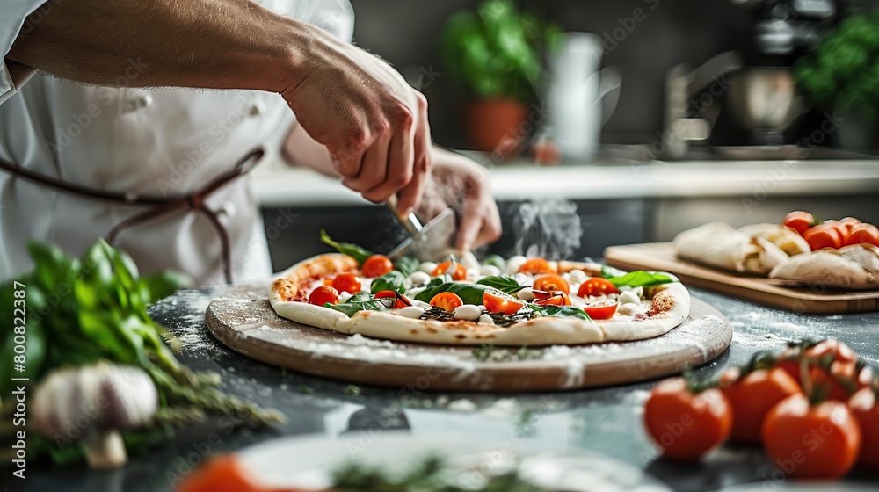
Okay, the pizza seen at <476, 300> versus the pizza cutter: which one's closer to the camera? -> the pizza
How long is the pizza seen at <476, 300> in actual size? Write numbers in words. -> twelve inches
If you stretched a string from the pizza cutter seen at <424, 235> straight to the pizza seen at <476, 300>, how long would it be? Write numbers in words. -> seven inches
